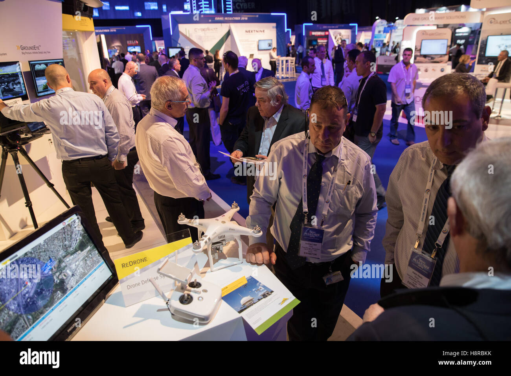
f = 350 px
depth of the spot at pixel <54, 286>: 101.6 centimeters.
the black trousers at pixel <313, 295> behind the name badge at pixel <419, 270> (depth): 28.7 centimeters.
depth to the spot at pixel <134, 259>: 118.9 centimeters.
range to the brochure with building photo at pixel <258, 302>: 118.9 centimeters.
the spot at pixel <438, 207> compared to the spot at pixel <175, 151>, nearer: The spot at pixel <438, 207>.
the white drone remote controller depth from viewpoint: 113.6 centimeters.
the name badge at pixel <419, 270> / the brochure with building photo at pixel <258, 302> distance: 58.4 centimeters.
